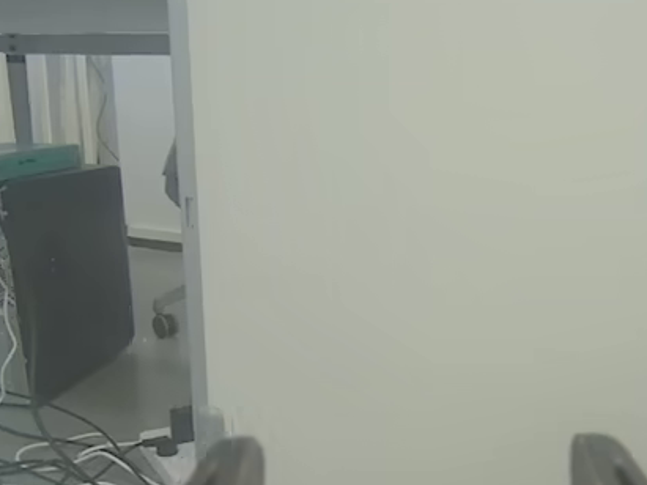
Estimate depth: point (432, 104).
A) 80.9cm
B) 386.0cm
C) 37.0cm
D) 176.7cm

A

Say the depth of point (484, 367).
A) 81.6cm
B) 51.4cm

A

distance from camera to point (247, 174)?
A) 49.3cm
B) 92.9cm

B

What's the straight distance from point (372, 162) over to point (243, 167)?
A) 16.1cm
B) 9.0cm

A

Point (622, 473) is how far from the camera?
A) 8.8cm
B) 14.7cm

A

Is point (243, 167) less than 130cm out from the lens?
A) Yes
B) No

A

